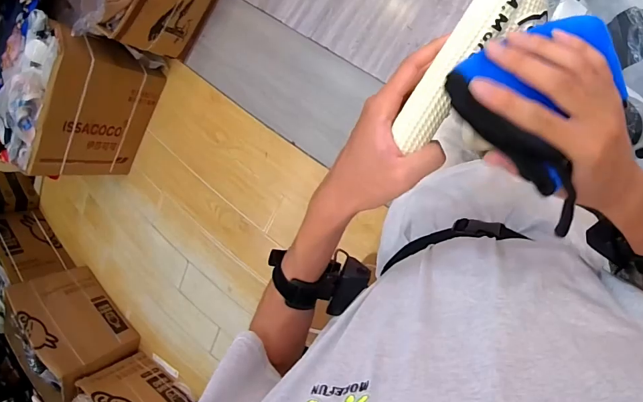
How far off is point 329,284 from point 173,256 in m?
1.843

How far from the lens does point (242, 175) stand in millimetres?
1835

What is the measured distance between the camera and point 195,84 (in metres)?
1.932

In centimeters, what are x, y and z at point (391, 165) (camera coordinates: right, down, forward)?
(5.5, -2.8, 32.1)

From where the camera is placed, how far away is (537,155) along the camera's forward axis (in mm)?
244

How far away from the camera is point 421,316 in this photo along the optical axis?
1.028ft

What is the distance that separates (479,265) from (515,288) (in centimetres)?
4.8

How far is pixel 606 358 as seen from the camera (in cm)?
23.1

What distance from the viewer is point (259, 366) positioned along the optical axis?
0.401m

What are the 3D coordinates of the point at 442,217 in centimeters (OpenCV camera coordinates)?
(14.9, 2.2, 49.6)

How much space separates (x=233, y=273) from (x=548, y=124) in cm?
181.6

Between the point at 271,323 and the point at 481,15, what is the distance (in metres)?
0.359

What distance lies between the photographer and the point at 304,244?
385 mm

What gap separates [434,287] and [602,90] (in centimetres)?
21.3

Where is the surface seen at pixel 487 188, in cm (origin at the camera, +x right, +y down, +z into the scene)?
(22.1, -1.4, 51.8)

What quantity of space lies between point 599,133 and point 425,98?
132 mm

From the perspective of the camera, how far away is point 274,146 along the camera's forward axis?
5.696 ft

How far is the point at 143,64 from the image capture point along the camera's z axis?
1860 millimetres
